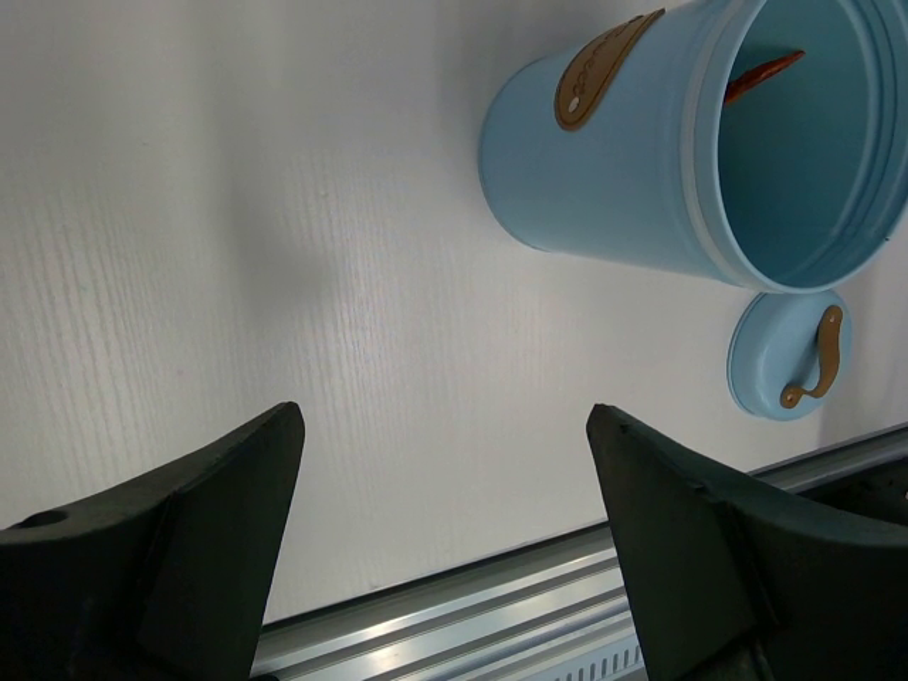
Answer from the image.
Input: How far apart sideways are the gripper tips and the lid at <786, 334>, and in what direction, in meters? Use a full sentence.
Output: Compared with the fingertips, the lid at <786, 334> sits off to the side by 0.235m to the right.
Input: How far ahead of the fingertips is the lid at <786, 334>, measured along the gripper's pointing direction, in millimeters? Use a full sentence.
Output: The lid at <786, 334> lies ahead of the gripper tips, along the gripper axis, by 178mm.
